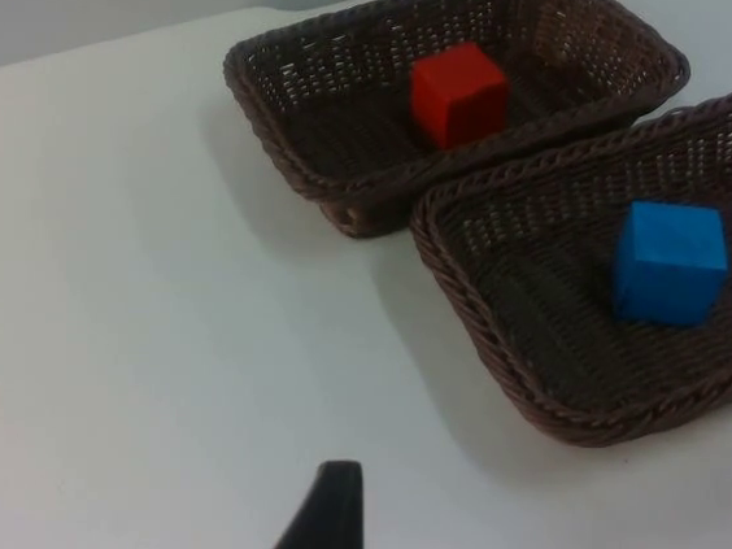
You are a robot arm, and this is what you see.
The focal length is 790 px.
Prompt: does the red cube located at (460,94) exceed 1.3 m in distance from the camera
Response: No.

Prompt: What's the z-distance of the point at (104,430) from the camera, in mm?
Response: 455 mm.

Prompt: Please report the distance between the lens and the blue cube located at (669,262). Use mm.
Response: 438 mm.

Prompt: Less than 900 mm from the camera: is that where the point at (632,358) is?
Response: Yes.

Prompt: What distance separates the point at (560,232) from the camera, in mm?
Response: 523 mm.

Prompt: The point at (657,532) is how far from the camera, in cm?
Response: 40.4 cm.

